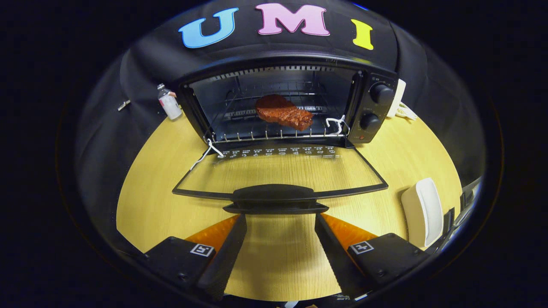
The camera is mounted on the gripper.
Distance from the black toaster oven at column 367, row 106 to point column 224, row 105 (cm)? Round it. 29 centimeters
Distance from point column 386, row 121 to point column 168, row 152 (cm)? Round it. 69 centimeters
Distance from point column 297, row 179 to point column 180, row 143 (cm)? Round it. 35 centimeters
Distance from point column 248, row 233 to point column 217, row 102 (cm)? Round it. 28 centimeters
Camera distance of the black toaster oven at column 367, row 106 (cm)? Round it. 17 centimeters
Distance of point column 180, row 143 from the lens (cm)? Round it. 34 centimeters
